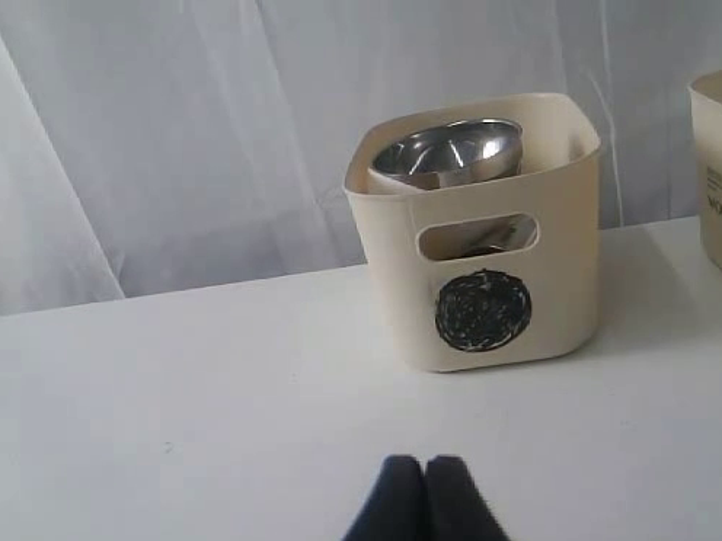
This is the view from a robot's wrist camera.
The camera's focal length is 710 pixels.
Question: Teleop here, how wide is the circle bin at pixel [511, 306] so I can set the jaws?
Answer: 15.6 cm

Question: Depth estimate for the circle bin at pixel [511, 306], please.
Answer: 48.5 cm

